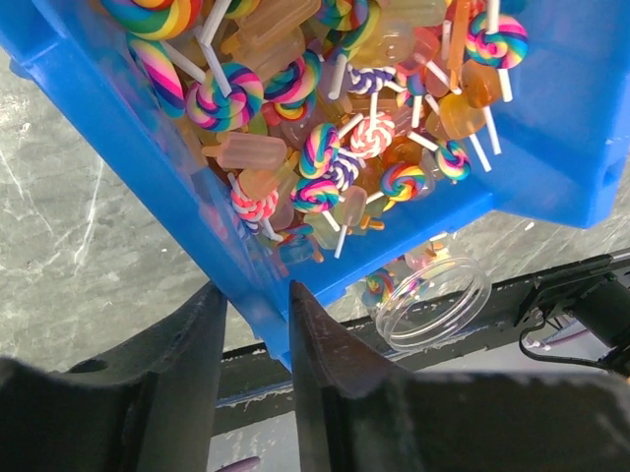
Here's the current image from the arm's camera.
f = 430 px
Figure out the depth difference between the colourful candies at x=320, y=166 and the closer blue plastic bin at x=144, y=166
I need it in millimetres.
Approximately 107 millimetres.
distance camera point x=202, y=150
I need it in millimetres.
It's 156 millimetres away.
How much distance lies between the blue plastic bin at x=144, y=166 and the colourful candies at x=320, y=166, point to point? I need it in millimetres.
approx 115 millimetres
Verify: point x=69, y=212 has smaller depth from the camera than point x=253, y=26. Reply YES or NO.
NO.
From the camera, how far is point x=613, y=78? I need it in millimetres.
About 145 millimetres.
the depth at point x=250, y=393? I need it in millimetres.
About 385 millimetres from the camera.
